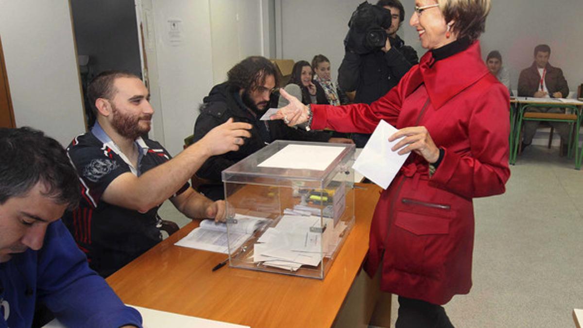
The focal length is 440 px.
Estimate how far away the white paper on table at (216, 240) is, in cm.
160.4
